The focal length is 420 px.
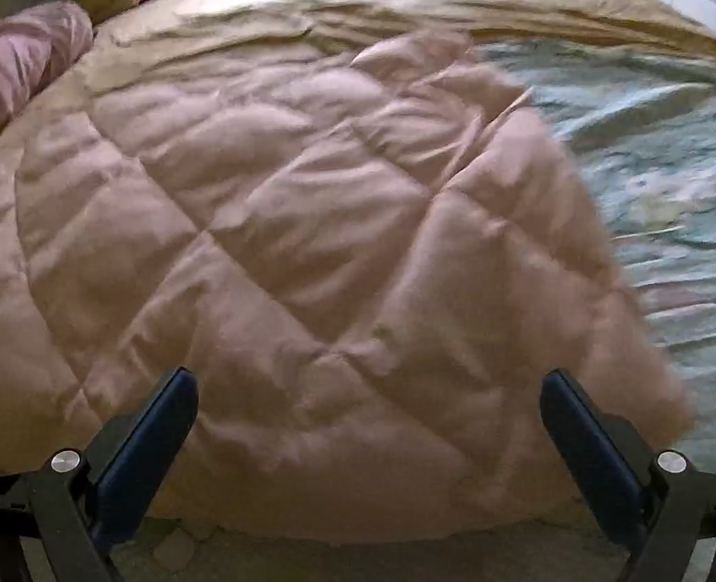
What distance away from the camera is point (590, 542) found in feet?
0.418

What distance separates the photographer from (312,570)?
0.468 ft

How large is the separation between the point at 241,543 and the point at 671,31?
704mm

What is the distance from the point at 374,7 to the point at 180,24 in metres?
0.561

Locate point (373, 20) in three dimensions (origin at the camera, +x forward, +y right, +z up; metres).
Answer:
(0.494, 0.019, 0.370)

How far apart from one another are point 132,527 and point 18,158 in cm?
74.2

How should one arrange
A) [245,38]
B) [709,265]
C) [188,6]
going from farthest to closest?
1. [188,6]
2. [245,38]
3. [709,265]

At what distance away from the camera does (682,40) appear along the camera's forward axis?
1.182ft

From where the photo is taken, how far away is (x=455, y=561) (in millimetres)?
138

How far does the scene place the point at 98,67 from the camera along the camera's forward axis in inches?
29.68

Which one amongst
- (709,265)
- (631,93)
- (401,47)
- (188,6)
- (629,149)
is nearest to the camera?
(709,265)

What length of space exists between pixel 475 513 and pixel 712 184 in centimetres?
27.6

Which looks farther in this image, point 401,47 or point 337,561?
point 401,47

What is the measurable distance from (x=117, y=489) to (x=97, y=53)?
1.271m

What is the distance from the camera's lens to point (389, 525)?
0.142 metres

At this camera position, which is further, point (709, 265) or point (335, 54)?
point (335, 54)

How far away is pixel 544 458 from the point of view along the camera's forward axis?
138 mm

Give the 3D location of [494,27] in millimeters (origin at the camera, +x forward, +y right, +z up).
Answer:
(415, 164, 315)

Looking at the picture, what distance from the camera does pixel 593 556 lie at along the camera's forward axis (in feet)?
0.402

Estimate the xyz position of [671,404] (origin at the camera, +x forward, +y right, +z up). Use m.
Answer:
(0.127, 0.121, -0.048)

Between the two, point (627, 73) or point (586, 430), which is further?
point (627, 73)

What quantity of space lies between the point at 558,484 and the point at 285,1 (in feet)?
2.870

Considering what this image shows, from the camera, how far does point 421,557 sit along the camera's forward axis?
14.1cm
